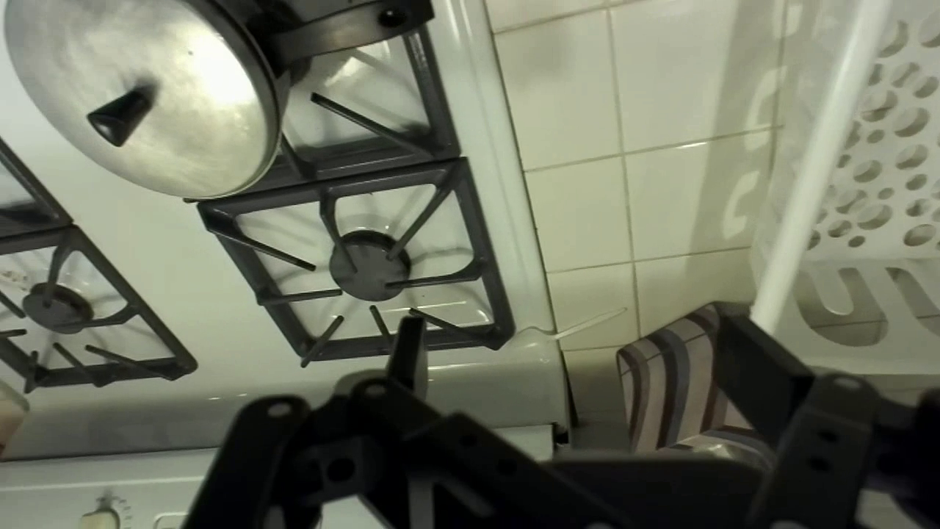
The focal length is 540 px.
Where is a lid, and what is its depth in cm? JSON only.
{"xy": [188, 68], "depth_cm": 31.7}
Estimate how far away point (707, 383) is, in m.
0.472
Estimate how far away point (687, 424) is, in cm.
46.3
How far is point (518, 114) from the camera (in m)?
0.423
